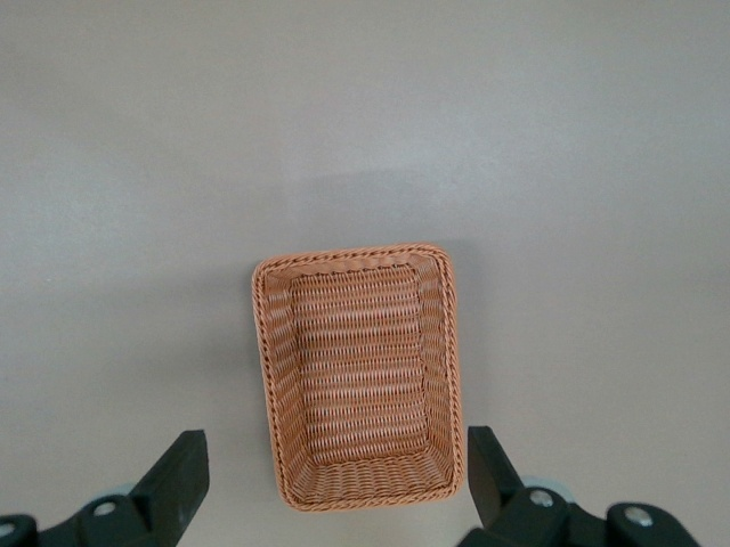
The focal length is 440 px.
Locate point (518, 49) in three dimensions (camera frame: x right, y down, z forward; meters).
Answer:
(0.190, -0.285, 0.551)

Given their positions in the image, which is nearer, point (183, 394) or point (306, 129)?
point (306, 129)

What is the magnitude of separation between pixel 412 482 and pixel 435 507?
0.296ft

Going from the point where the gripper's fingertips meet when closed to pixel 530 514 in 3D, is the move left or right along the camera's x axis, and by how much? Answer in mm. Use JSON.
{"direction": "right", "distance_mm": 47}

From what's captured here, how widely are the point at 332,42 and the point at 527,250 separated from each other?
0.37 metres

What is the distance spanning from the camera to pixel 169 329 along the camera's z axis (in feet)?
1.97

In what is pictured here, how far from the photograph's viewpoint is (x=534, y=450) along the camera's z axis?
62.7cm

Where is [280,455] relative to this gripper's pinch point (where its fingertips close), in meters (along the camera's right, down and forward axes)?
(-0.101, 0.170, 0.397)

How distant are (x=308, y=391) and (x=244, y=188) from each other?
28.6cm

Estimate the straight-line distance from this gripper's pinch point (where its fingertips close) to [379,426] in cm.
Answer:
47.6

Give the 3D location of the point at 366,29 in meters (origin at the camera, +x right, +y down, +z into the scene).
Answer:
(-0.001, -0.308, 0.548)

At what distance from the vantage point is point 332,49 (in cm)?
55.2

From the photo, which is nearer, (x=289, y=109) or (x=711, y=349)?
(x=289, y=109)

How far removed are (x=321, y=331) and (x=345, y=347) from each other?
39 mm

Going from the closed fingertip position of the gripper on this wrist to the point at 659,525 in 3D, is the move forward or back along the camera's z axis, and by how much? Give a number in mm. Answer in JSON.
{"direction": "back", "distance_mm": 72}

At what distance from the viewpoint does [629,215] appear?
0.58 m

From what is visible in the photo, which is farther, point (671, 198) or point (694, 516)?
point (694, 516)

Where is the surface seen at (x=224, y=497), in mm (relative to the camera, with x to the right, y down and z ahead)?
(-207, 321, 632)

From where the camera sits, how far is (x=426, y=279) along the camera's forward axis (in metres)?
0.57

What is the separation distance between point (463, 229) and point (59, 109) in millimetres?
545

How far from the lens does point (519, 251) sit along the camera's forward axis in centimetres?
58.8

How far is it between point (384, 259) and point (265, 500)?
0.39 meters

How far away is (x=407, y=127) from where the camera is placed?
1.856 ft

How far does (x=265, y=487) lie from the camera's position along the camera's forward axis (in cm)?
63.1

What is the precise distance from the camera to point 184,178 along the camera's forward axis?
0.57 m
